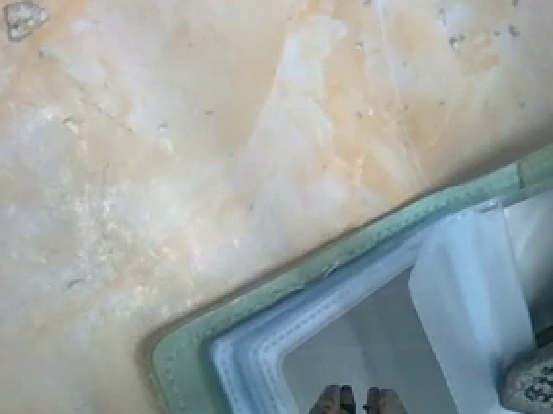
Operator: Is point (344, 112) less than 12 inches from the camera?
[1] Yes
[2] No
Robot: 1
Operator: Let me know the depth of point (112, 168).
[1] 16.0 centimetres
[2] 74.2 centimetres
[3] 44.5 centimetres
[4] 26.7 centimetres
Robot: 1
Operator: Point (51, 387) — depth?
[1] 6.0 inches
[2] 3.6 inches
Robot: 1
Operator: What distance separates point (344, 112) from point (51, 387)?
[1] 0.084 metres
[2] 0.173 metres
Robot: 1
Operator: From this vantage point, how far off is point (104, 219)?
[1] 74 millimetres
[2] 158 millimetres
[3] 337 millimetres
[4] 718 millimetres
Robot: 2
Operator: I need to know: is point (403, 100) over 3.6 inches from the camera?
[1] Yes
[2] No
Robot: 1
